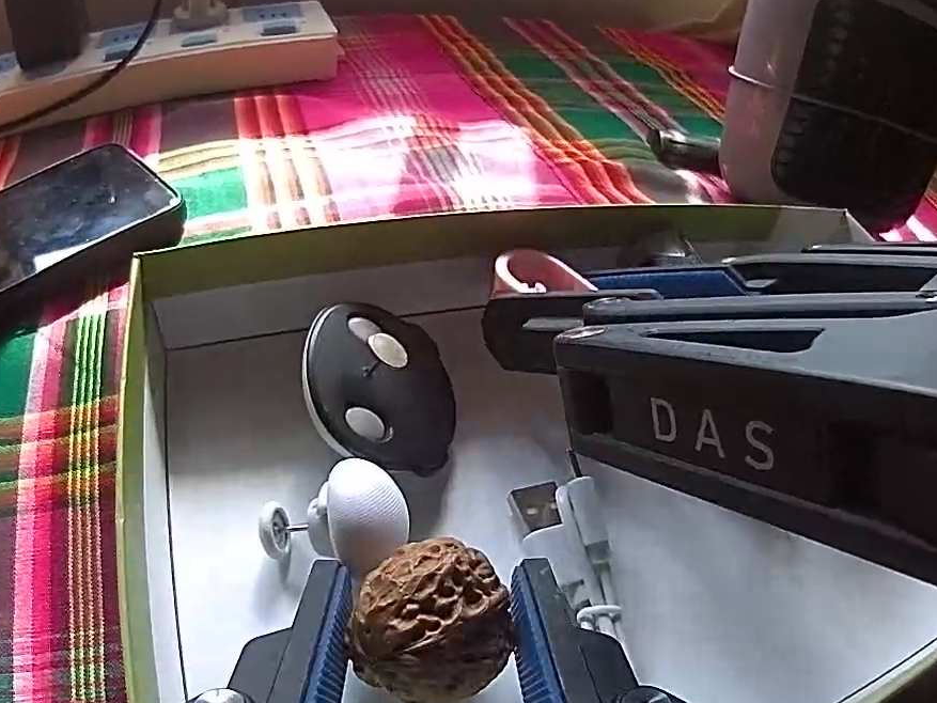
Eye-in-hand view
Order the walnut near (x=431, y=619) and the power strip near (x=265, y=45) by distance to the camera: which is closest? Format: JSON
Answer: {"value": "walnut"}
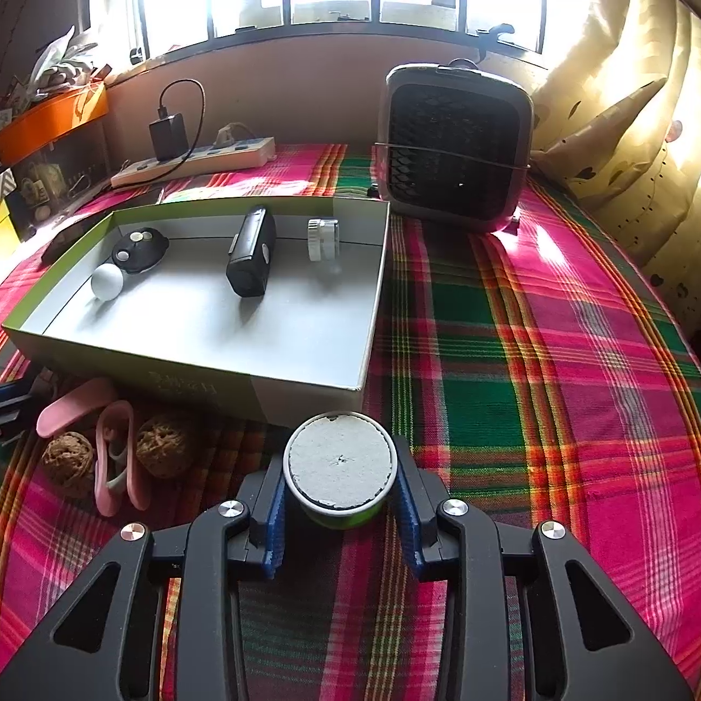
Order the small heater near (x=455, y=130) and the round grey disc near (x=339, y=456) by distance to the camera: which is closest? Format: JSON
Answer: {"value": "round grey disc"}
